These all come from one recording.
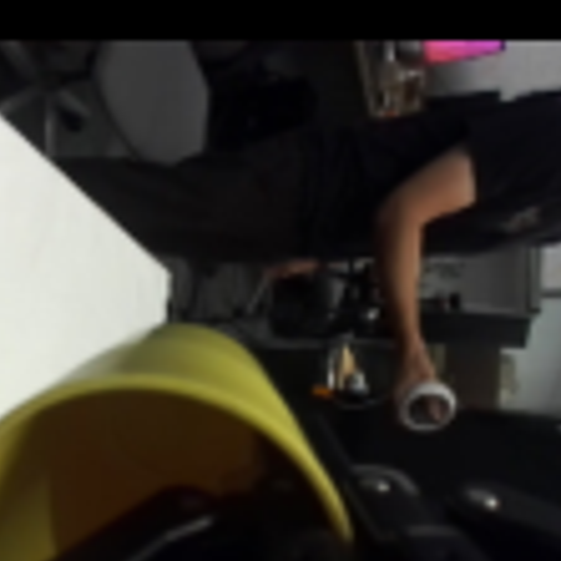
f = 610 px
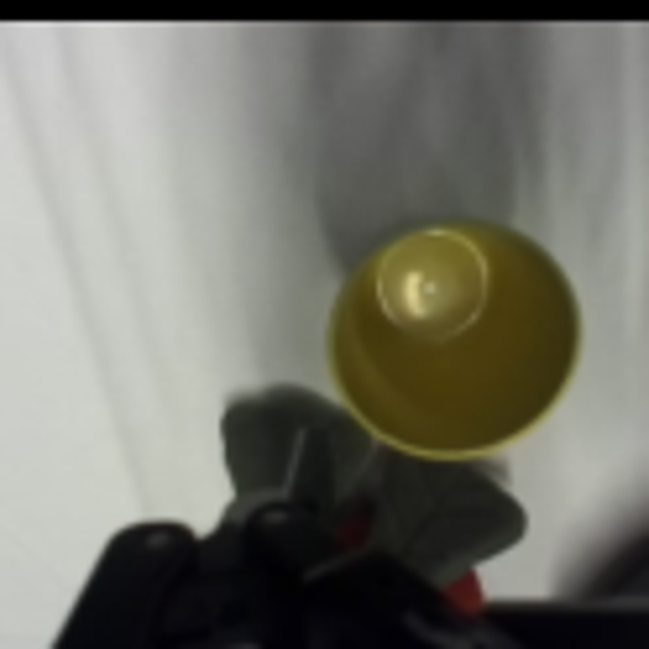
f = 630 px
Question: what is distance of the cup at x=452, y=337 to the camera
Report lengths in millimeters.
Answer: 262 mm.

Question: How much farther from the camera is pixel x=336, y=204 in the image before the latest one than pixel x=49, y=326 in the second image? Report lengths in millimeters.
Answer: 924 mm.

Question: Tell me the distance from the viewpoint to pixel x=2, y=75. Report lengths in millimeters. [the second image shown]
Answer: 263 mm.

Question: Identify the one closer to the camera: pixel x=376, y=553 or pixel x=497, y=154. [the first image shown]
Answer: Pixel x=376, y=553.

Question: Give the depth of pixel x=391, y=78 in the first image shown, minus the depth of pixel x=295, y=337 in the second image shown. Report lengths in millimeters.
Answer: 2209 mm.

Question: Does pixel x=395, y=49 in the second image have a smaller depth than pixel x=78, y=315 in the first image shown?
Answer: Yes.

